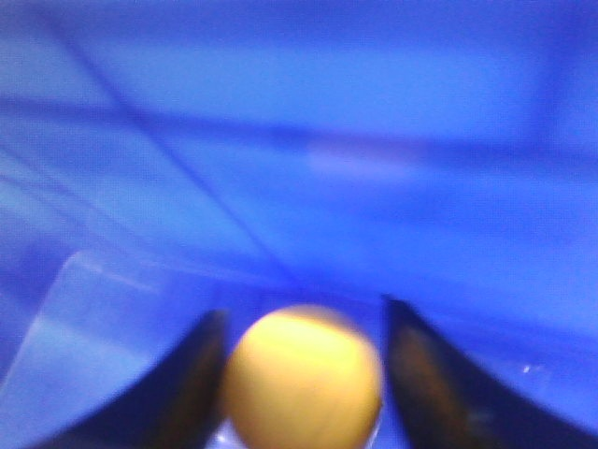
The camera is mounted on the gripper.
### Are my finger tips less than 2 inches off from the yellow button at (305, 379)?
yes

